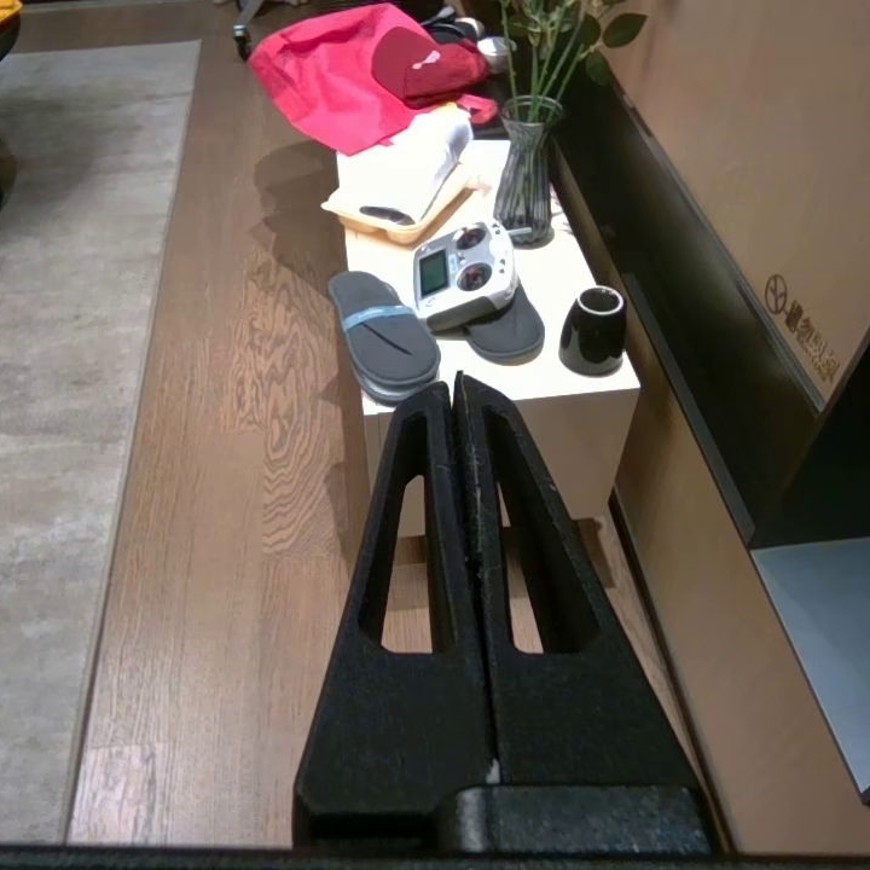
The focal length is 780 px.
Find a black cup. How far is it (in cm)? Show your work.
Pixel: (595, 322)
Edges: (588, 375), (597, 287)
Size in pixels = √((597 − 588)² + (375 − 287)²) = 88 px
Physical size ≈ 12.2 cm
Depth = focal length × physical size / size in pixels = 780 × 12.2 / 88 = 108.1 cm
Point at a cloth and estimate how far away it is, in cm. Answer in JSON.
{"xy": [309, 62], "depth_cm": 162.3}
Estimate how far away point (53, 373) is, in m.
1.71
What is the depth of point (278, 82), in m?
1.62
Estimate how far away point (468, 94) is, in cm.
165.1
